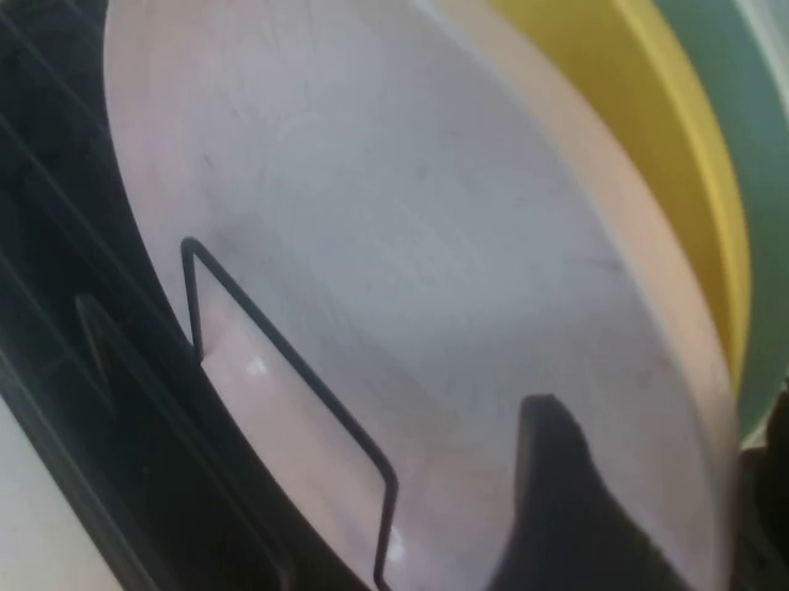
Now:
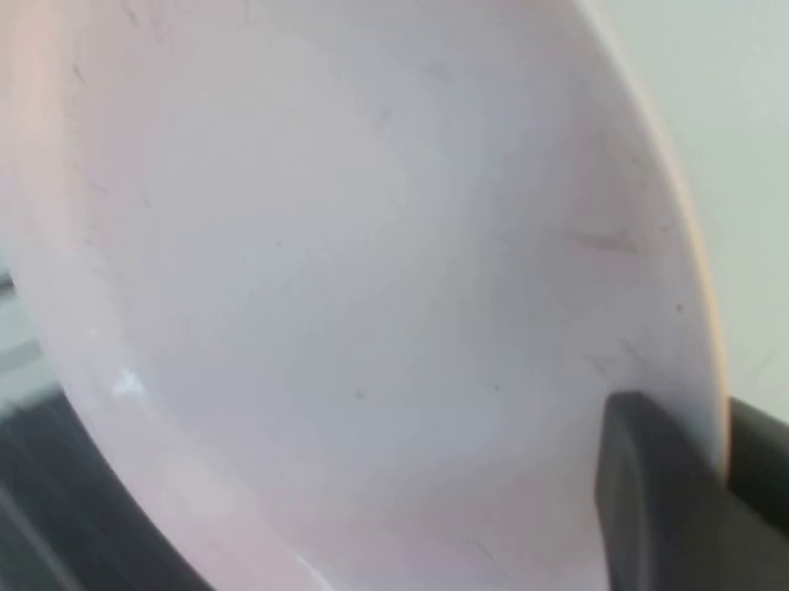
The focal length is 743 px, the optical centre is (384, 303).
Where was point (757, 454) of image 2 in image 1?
on the gripper
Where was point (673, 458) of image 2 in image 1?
on the gripper
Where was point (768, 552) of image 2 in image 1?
on the gripper
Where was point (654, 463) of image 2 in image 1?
on the gripper
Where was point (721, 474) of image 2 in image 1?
on the gripper
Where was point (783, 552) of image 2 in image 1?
on the gripper
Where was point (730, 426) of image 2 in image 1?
on the gripper
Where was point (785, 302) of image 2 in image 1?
out of view
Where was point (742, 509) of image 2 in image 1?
on the gripper
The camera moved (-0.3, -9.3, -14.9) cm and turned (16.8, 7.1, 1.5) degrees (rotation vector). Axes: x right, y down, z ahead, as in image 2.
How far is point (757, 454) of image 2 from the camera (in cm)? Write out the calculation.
Same point in image 1: it moves with the camera, so can't triangulate
Estimated depth: about 9.3 cm
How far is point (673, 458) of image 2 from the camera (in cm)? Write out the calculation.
Same point in image 1: it moves with the camera, so can't triangulate
Estimated depth: about 9.1 cm
